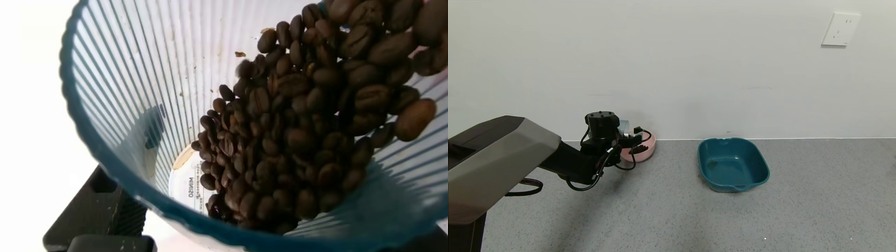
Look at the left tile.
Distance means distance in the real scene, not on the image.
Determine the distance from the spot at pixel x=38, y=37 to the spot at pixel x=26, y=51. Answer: 2.6 centimetres
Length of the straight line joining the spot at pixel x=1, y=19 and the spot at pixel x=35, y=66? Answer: 7.9 centimetres
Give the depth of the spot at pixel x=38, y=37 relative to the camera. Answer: 33.4 centimetres
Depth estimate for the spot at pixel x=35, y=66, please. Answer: 33.2 centimetres
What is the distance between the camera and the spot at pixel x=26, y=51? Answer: 33.1 centimetres
